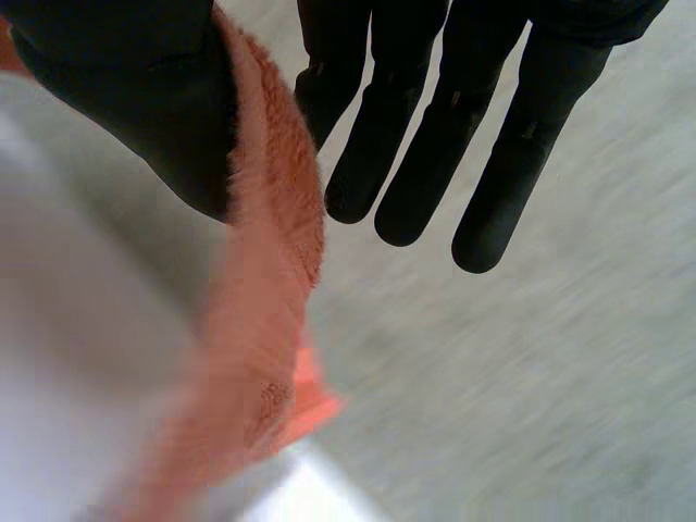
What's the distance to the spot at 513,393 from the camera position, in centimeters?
48.6 centimeters
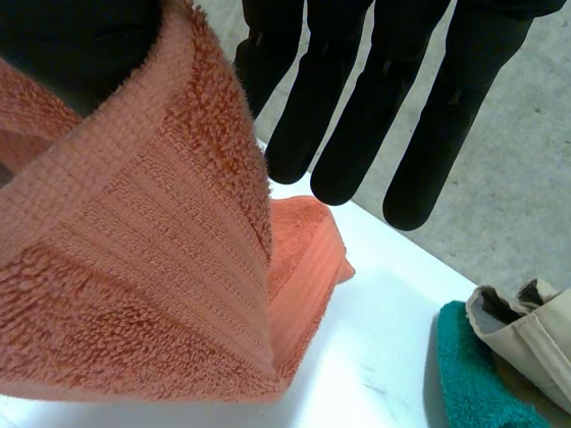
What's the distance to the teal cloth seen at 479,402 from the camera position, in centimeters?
23.0 centimeters
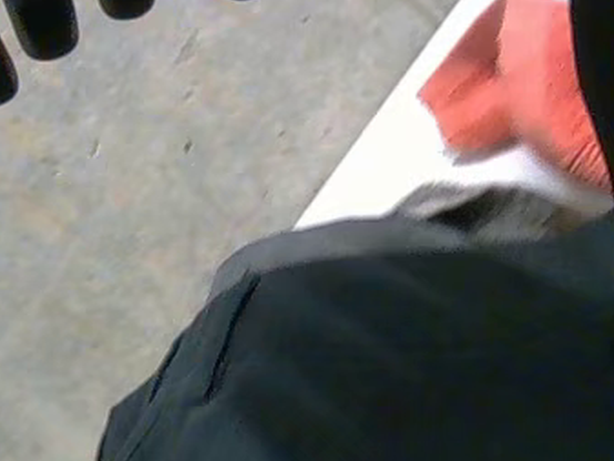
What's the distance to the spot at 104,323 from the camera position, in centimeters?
50.3 centimeters
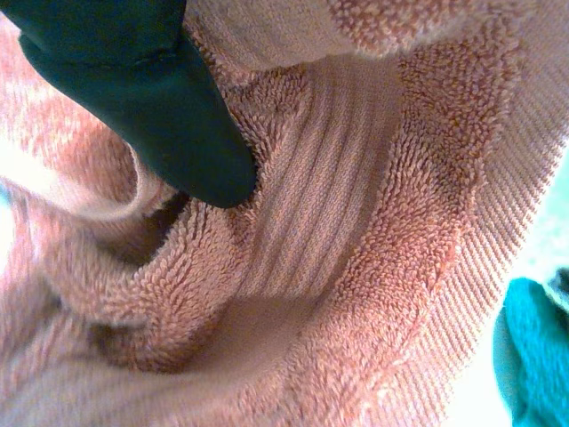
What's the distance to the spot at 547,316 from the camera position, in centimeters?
25.8 centimeters
